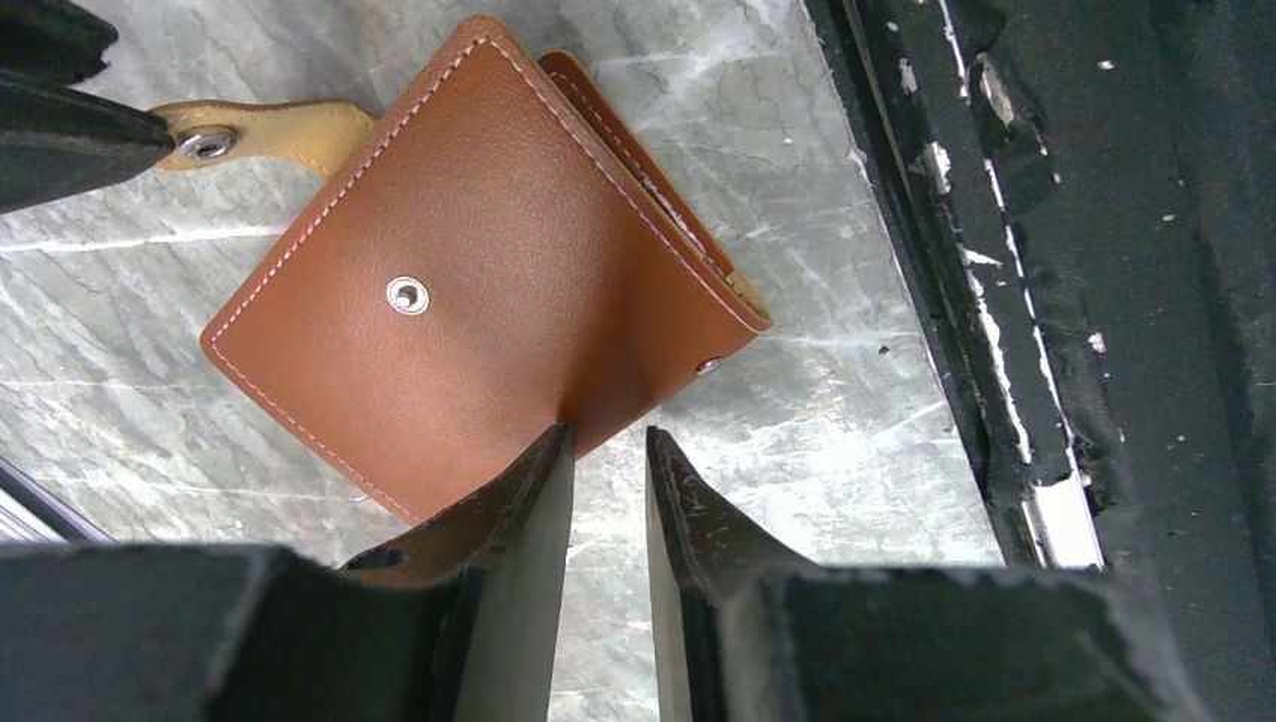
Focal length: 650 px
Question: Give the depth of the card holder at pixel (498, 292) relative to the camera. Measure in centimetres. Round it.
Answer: 13 cm.

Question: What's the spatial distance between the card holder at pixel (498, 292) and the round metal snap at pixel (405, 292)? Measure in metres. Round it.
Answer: 0.02 m.

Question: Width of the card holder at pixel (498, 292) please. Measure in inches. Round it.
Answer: 3 in.

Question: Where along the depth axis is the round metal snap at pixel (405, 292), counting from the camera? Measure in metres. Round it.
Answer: 0.13 m.

